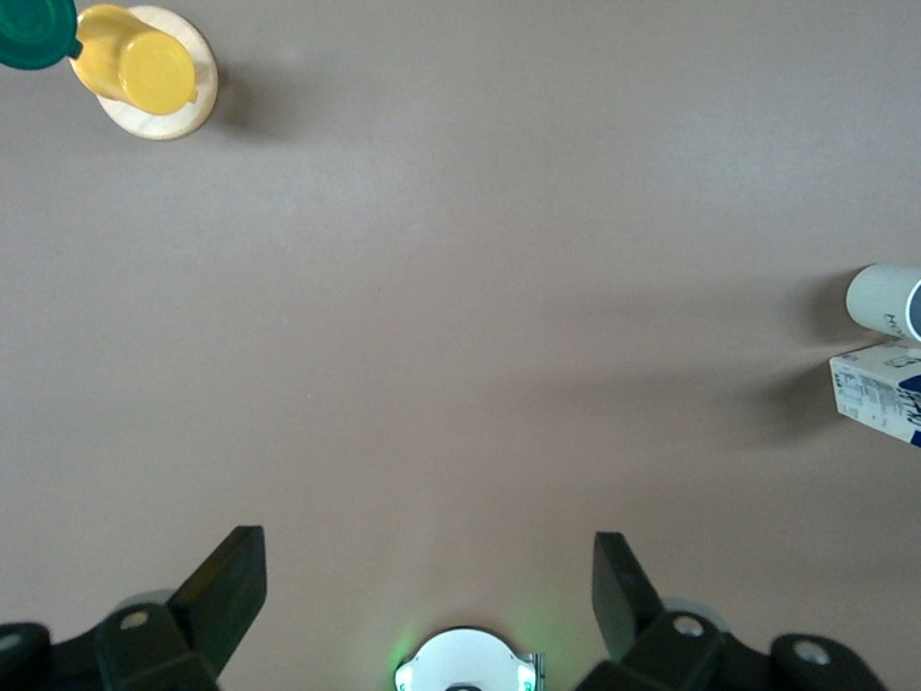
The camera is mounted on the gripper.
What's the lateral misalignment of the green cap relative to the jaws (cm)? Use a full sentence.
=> Measured left/right from the fingertips, the green cap sits 25.8 centimeters left.
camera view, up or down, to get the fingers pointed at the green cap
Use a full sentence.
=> To point straight at the green cap, the robot's hand shifts in its camera picture up.
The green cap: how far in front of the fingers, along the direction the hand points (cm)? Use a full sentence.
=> The green cap lies ahead of the gripper tips, along the gripper axis, by 20.6 centimeters.
